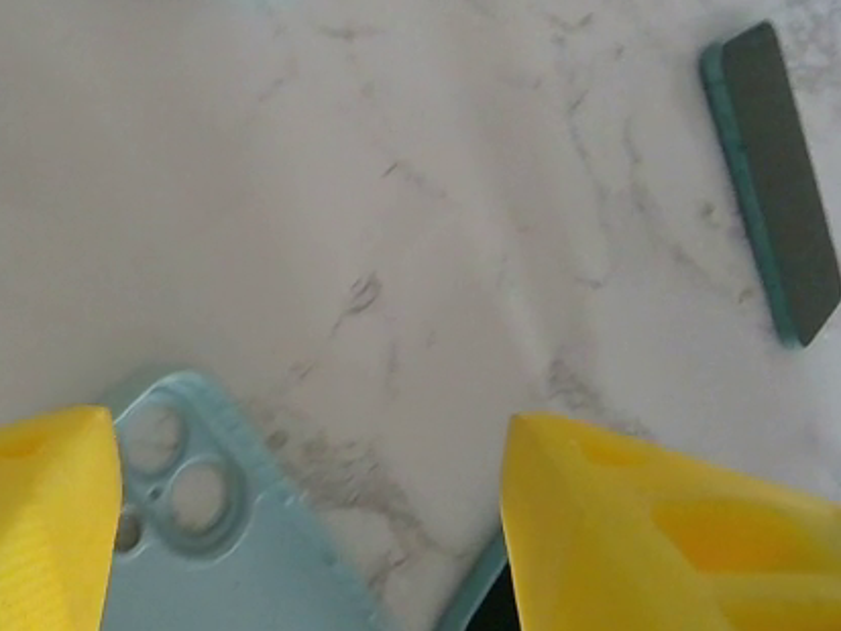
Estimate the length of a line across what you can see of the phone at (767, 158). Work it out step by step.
True size ≈ 14.3 cm
Opposite edges: (735, 39), (815, 333)
Size in the image = sqrt((815 - 735)^2 + (333 - 39)^2) = 305 px
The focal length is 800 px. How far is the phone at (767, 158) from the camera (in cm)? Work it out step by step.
Depth = focal length * true size / size in the image = 800 * 14.3 / 305 = 37.5 cm
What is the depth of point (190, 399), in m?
0.172
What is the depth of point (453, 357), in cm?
22.7
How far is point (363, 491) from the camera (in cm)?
20.0
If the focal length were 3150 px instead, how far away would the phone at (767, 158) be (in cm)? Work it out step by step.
Depth = focal length * true size / size in the image = 3150 * 14.3 / 305 = 147.7 cm
